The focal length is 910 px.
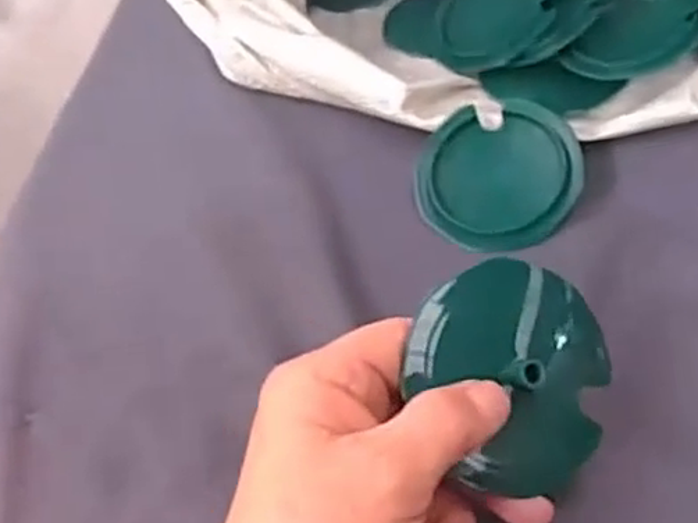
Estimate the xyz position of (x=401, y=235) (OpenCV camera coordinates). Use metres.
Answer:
(0.024, -0.012, 0.412)

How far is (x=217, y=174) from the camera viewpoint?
1.462ft

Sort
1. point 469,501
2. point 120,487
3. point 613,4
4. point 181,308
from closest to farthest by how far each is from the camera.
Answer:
point 469,501 → point 120,487 → point 181,308 → point 613,4

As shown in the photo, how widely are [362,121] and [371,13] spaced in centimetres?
10.8

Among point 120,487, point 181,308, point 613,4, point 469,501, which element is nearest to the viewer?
point 469,501

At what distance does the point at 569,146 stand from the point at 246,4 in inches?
7.34

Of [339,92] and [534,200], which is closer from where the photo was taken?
[534,200]

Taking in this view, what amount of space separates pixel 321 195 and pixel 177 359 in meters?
0.10

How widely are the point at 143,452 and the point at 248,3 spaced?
0.24 m

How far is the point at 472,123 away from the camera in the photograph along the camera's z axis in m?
0.43

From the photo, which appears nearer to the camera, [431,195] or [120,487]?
[120,487]

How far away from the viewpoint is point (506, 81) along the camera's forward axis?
0.46 metres

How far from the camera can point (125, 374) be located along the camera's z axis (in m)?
0.37

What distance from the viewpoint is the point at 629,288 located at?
0.38 meters

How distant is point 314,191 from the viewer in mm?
429

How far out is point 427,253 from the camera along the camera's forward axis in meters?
0.41

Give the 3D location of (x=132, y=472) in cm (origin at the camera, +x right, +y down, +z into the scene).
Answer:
(-8.1, 7.9, 34.9)

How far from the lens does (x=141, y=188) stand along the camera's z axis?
0.44m

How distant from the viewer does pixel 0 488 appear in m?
0.35

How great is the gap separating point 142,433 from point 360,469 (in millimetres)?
134

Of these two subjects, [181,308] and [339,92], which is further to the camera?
[339,92]

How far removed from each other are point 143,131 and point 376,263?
0.494ft

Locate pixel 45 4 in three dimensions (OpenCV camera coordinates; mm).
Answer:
(-501, -426, 1536)
